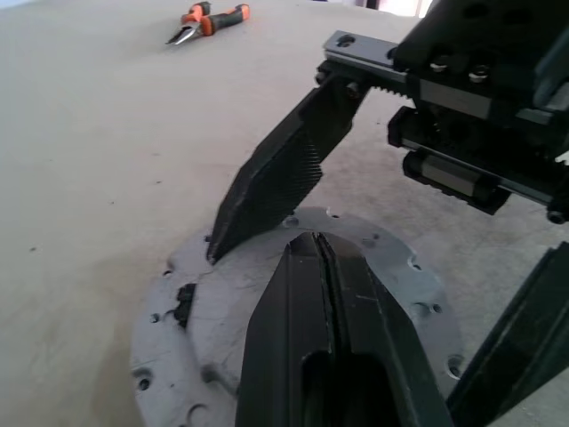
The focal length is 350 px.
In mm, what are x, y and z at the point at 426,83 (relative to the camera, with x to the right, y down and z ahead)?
(39, -36, 95)

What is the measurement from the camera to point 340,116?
0.123m

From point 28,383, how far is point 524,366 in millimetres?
153

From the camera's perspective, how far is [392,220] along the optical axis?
19.0cm

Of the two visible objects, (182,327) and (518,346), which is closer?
(518,346)

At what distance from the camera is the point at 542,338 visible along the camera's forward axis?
0.249ft

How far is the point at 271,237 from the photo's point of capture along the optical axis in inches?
4.87

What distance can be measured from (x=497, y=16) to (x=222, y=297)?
10.2 centimetres

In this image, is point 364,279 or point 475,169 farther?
point 475,169

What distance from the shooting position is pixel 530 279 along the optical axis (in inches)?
3.36

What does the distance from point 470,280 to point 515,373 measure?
9.3cm

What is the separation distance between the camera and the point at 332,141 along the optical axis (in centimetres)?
12.7

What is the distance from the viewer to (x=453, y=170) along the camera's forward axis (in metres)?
0.118

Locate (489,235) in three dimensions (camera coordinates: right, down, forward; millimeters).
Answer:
(108, 11, 183)

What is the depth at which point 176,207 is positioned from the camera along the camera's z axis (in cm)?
19.0

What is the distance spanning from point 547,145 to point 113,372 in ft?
0.514

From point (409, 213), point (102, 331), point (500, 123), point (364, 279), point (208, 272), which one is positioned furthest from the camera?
point (409, 213)

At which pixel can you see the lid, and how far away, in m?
(391, 268), 0.117 m
